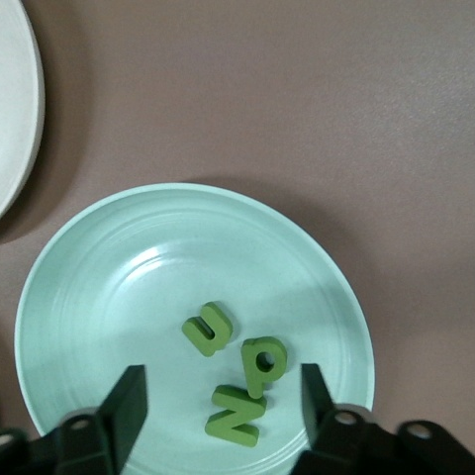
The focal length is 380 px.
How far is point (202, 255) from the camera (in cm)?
21.5
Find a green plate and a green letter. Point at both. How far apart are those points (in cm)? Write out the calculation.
Green plate: pixel (135, 264), depth ≈ 22.1 cm
Green letter: pixel (228, 425), depth ≈ 22.4 cm
Gap in the image plane ≈ 10.9 cm
Depth gap = 22.4 − 22.1 = 0.3 cm
Total distance = √(gap in the image plane² + depth gap²) = √(10.9² + 0.3²) = 10.9 cm
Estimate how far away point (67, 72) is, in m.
0.217
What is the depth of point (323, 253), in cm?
18.2
